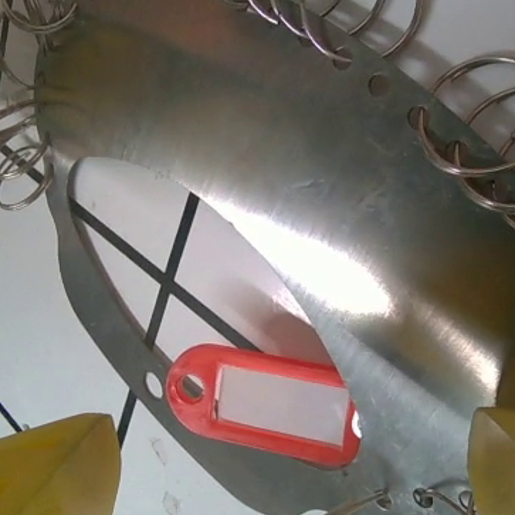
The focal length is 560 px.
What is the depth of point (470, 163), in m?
0.100
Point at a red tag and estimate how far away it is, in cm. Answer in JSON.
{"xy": [260, 403], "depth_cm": 13.1}
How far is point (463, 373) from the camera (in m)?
0.104
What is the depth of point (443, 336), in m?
0.106
